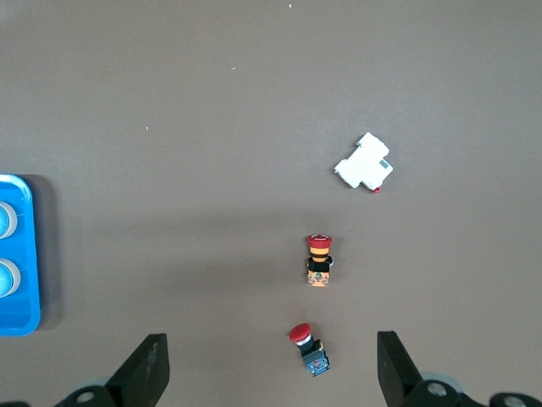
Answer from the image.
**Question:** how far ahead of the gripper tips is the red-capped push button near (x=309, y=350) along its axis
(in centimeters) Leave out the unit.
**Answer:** 38.9

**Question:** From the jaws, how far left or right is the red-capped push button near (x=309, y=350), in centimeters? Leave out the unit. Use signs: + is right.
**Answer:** +3.5

